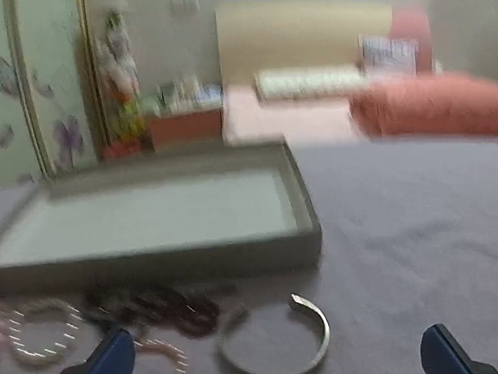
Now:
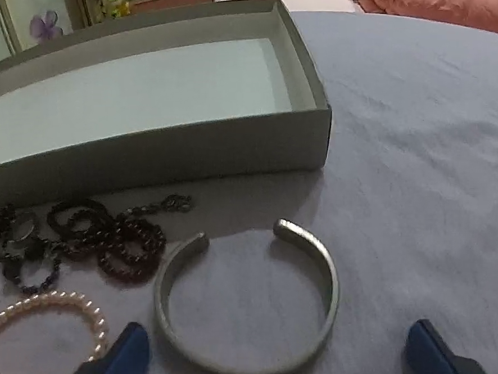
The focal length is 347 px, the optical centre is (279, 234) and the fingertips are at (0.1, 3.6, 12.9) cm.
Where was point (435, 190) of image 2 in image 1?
[396, 274]
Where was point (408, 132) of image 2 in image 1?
[380, 236]
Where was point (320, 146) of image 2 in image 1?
[315, 252]
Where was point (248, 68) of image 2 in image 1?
[263, 194]
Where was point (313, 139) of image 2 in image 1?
[311, 249]
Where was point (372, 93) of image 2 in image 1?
[354, 209]
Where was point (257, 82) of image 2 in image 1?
[270, 206]
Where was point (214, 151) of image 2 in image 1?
[249, 259]
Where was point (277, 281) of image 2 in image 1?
[292, 332]
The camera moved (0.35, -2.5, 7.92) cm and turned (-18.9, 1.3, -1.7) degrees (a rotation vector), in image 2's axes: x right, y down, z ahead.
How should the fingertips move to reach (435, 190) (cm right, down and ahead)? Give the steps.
Match in image 1: (396, 274)
Lens distortion: too large to triangulate
Depth ≈ 14.4 cm
Right of the camera ≈ 7.0 cm
Down from the camera ≈ -2.0 cm
Offset = (right, down, depth) − fingertips = (7.0, -2.0, 14.4) − (0.1, 3.6, 12.9) = (6.9, -5.6, 1.5) cm
Would the fingertips close on that exact spot? no
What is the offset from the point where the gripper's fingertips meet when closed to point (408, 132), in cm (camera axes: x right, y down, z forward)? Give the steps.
Match in image 1: (380, 236)
Lens distortion: too large to triangulate
Depth ≈ 16.9 cm
Right of the camera ≈ 6.8 cm
Down from the camera ≈ -5.4 cm
Offset = (right, down, depth) − fingertips = (6.8, -5.4, 16.9) − (0.1, 3.6, 12.9) = (6.7, -9.0, 4.0) cm
Would the fingertips close on that exact spot? no
